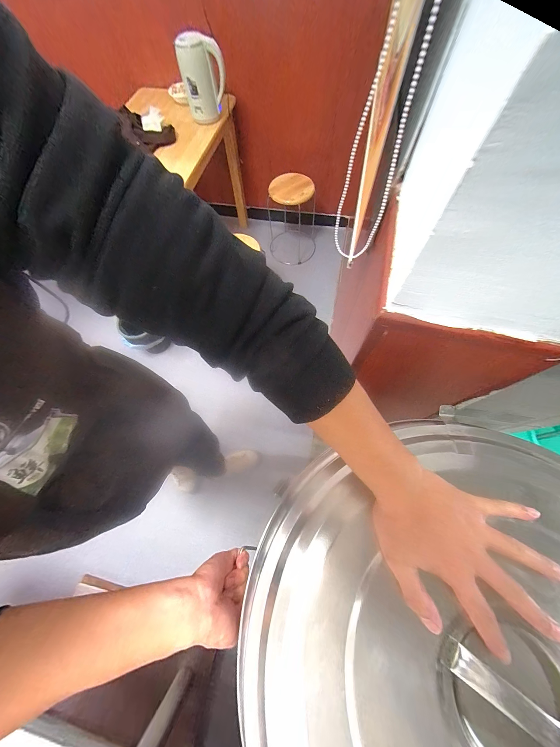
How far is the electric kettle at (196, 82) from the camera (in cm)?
114.0
